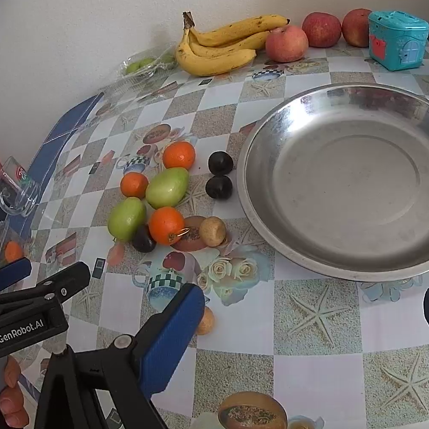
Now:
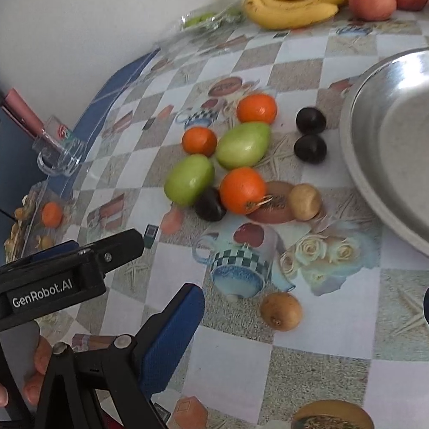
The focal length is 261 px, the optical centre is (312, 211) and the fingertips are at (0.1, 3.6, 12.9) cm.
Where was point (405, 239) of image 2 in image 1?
[288, 257]
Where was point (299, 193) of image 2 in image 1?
[206, 225]
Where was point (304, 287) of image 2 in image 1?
[216, 300]
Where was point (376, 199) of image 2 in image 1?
[263, 226]
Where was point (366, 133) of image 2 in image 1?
[262, 171]
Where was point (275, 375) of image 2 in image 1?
[201, 373]
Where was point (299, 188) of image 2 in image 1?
[207, 220]
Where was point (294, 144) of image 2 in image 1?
[205, 185]
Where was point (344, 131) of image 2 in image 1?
[240, 172]
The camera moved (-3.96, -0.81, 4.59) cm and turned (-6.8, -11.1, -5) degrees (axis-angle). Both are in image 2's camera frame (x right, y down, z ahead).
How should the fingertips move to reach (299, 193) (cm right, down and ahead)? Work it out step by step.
Same point in image 1: (206, 225)
Lens distortion: too large to triangulate
Estimated depth ≈ 18.3 cm
Right of the camera = (x - centre x) · depth / focal length = (299 - 312) · 18.3 / 261 = -0.9 cm
Down from the camera = (y - centre y) · depth / focal length = (193 - 211) · 18.3 / 261 = -1.3 cm
Offset = (right, down, depth) - fingertips = (-0.9, -1.3, 18.3) - (0.1, 3.6, 12.9) = (-1.0, -4.9, 5.4) cm
Between the fingers? no
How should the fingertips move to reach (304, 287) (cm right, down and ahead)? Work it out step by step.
Same point in image 1: (216, 300)
Lens distortion: too large to triangulate
Estimated depth ≈ 17.5 cm
Right of the camera ≈ -0.5 cm
Down from the camera ≈ 5.3 cm
Offset = (right, down, depth) - fingertips = (-0.5, 5.3, 17.5) - (0.1, 3.6, 12.9) = (-0.6, 1.7, 4.6) cm
Between the fingers? no
